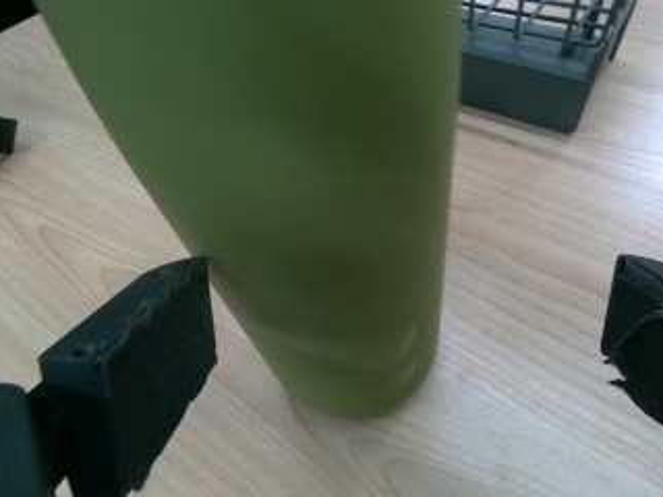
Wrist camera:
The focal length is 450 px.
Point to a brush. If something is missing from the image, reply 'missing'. missing
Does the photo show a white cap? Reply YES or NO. NO
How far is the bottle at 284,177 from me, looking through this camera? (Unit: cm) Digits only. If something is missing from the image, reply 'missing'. 8.2
